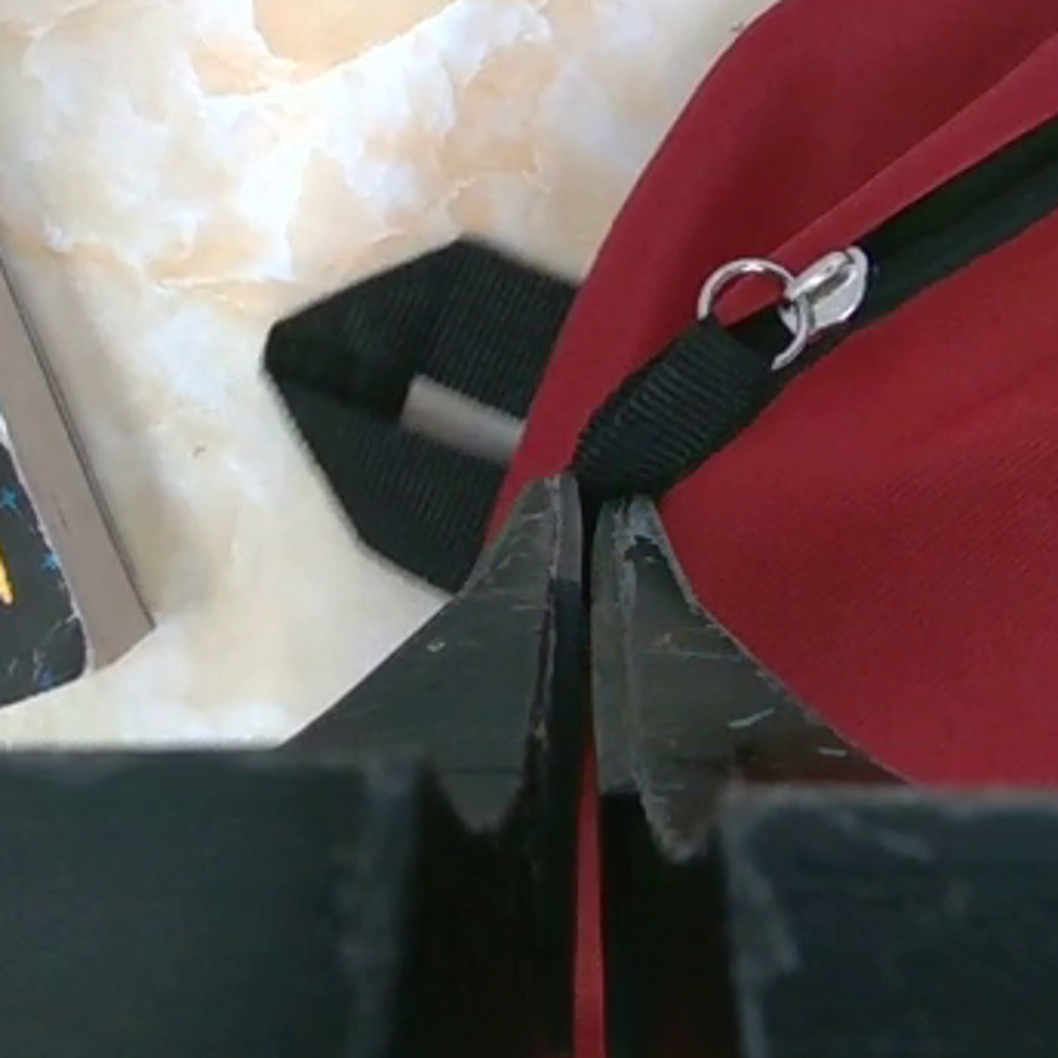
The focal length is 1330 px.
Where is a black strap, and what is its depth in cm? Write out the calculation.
Position in the image: (450, 321)
Endpoints: (348, 519), (445, 247)
Apparent size = sqrt((445 - 348)**2 + (519 - 247)**2) = 289 px
True size ~ 4.8 cm
Distance from the camera = focal length * true size / apparent size = 1330 * 4.8 / 289 = 22.1 cm
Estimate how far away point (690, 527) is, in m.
0.20
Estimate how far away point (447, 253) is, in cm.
22.1
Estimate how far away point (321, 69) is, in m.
0.22
